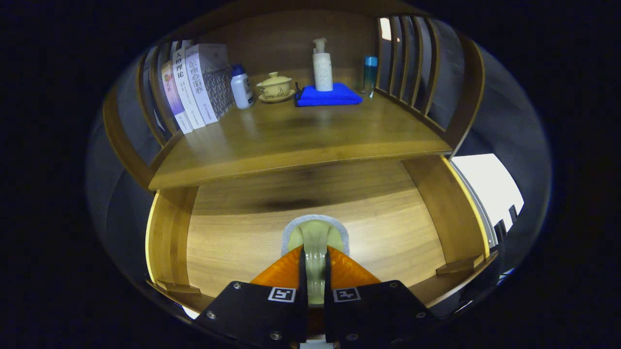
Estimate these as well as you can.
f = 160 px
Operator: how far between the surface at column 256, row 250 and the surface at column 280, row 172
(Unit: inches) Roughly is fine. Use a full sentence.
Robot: The surface at column 256, row 250 and the surface at column 280, row 172 sit about 6 inches from each other.
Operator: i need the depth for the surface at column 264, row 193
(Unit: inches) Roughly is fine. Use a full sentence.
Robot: The surface at column 264, row 193 lies at roughly 11 inches from the camera.
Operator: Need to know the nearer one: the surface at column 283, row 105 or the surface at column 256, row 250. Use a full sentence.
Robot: Between the surface at column 283, row 105 and the surface at column 256, row 250, the one that comes first in depth is the surface at column 256, row 250.
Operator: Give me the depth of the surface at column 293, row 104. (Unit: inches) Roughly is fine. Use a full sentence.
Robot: Measured from the camera, the surface at column 293, row 104 is 12 inches away.
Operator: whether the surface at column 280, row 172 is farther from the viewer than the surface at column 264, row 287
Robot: Yes.
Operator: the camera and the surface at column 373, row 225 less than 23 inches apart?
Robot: Yes.
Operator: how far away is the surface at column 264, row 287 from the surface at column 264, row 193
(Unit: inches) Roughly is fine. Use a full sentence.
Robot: Measured point to point, the surface at column 264, row 193 and the surface at column 264, row 287 are 9 inches apart.
